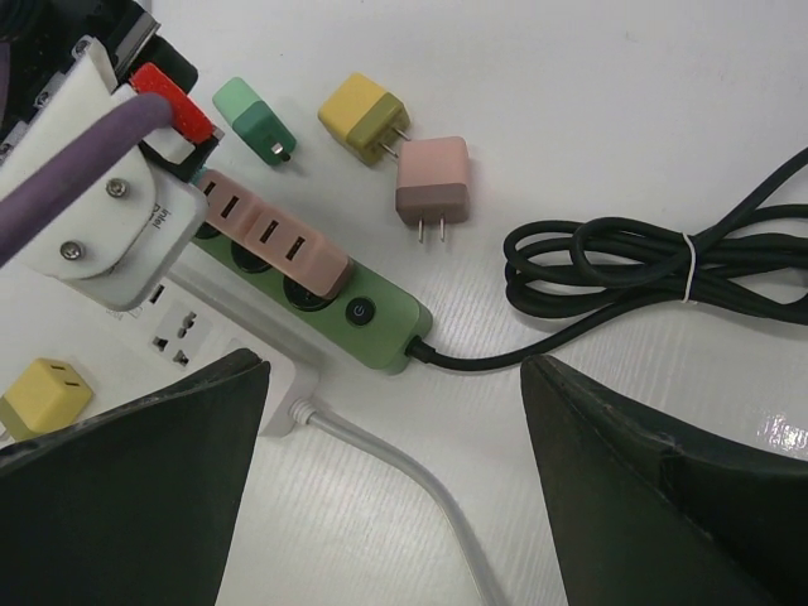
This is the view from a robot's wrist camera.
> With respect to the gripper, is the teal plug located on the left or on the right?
left
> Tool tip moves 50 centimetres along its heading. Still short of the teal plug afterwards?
no
